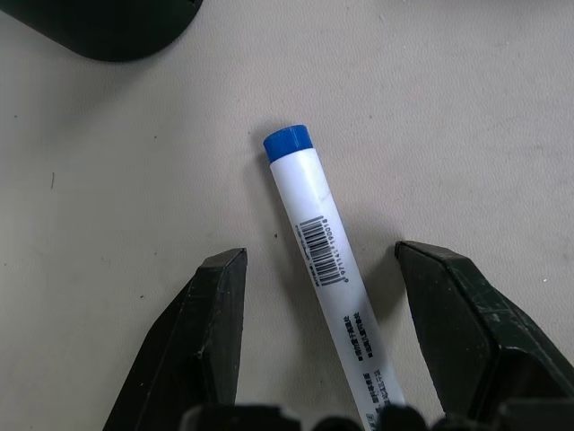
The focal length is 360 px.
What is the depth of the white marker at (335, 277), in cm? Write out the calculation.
Real size ~ 1.3 cm
Opposite edges: (313, 285), (358, 269)
Size in pixels = sqrt((358 - 313)**2 + (285 - 269)**2) = 48 px
Distance = focal length * real size / size in pixels = 360 * 1.3 / 48 = 9.8 cm
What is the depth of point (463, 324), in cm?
6.9
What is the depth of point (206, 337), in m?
0.07
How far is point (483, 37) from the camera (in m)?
0.10
